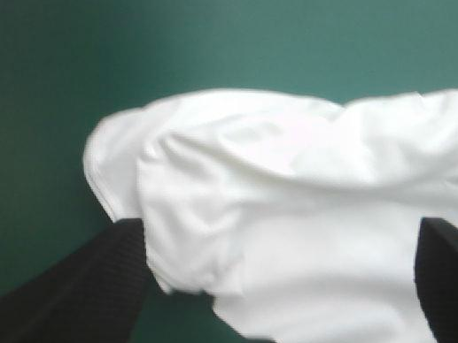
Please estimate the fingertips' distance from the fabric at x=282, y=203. About 8.4 in.
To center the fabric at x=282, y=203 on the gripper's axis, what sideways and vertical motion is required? Right by 0.1 in, down by 3.8 in.
